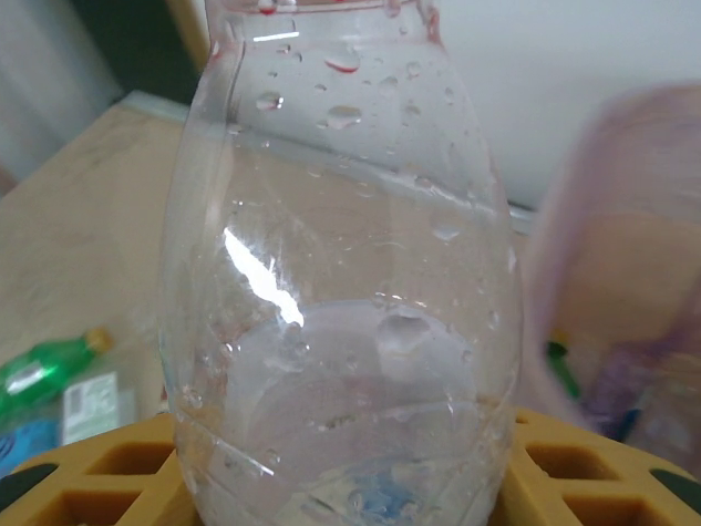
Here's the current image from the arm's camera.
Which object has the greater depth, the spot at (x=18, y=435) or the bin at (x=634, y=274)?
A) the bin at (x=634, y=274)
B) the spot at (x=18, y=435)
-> B
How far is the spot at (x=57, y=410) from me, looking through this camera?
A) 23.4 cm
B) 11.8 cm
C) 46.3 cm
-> C
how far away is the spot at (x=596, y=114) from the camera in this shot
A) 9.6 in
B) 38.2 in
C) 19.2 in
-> A
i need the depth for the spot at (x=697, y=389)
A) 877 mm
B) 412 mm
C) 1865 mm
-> B
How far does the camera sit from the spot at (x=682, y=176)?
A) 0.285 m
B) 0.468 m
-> A
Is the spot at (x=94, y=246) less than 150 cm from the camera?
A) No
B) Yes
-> B
